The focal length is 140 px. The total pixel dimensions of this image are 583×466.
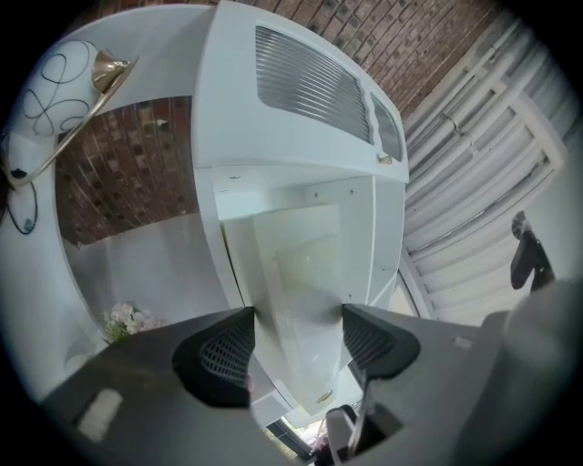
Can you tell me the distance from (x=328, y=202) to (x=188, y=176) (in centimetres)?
59.3

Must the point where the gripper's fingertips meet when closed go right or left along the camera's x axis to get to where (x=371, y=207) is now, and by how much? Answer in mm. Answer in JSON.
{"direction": "right", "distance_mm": 162}

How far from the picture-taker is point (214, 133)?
0.08m

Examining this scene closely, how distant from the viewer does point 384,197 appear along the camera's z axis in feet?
1.60

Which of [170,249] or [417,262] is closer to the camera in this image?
[170,249]

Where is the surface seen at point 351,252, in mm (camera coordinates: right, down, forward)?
(152, 47, 348)

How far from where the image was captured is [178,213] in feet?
2.03

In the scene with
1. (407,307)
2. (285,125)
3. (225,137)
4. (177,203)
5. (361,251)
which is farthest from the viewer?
(407,307)

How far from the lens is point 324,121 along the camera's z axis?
144 mm

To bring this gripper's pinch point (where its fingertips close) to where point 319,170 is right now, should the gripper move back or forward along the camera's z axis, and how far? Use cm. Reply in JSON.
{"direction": "forward", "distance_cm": 7.8}

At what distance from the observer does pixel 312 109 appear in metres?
0.13

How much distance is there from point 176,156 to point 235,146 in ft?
1.77

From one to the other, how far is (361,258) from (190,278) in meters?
0.74

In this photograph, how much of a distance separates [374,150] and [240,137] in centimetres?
25.2

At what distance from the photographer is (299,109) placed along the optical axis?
0.403 ft

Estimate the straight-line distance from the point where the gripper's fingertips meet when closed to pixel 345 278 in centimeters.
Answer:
31.7

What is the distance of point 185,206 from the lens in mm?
609

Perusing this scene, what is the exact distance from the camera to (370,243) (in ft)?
0.97

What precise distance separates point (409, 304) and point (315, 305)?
5.288 ft

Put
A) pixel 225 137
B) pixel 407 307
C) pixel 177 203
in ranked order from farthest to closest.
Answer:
1. pixel 407 307
2. pixel 177 203
3. pixel 225 137

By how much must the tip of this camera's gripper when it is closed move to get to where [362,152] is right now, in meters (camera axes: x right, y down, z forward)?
(0.105, -0.191, 0.084)

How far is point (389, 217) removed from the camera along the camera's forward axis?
493 millimetres

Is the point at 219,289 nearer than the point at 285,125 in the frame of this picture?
No

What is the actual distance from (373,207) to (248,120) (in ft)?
0.91

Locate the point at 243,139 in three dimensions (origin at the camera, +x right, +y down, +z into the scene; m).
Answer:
(-0.042, -0.080, 0.098)

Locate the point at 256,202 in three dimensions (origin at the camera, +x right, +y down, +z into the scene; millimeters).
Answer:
(-104, -90, 365)

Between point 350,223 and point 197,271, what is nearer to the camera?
point 350,223
